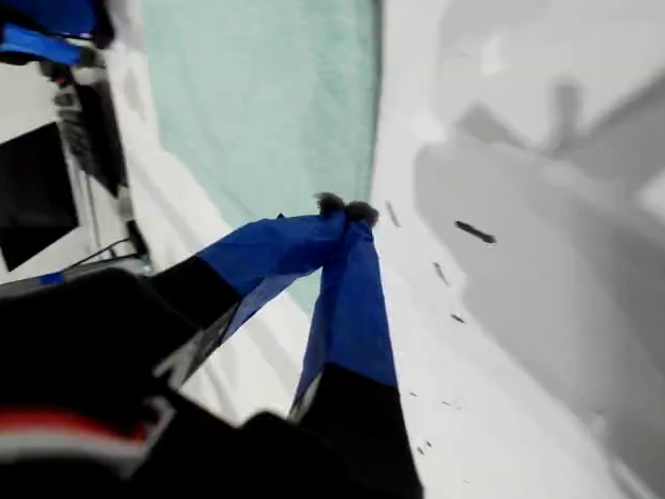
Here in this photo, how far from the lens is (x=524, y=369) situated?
166 millimetres

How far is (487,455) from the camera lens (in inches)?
7.42

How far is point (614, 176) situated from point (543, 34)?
0.040 m

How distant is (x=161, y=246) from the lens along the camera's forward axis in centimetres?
58.0

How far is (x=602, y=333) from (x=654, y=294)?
1.9cm

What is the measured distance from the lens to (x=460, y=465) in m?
0.203

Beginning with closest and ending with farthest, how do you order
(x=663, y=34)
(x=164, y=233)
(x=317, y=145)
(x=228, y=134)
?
(x=663, y=34)
(x=317, y=145)
(x=228, y=134)
(x=164, y=233)

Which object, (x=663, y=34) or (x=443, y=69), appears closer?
(x=663, y=34)

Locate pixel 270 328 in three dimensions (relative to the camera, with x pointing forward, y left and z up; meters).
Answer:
(0.348, 0.042, -0.053)

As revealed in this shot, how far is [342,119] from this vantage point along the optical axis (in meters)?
0.219

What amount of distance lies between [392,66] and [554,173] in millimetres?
74

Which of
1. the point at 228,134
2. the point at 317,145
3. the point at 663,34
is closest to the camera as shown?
the point at 663,34

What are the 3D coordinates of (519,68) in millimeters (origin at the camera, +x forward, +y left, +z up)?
(142, -51, 49)

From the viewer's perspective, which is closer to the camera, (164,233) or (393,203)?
(393,203)

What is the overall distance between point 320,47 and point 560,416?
0.546 feet

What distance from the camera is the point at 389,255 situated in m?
0.213

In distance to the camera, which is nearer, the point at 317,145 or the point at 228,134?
the point at 317,145

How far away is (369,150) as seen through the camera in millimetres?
208

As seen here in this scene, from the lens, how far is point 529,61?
139mm

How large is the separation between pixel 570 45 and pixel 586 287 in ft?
0.204

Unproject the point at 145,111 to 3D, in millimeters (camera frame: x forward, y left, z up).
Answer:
(498, 179, 132)

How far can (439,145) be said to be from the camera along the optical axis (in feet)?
0.573
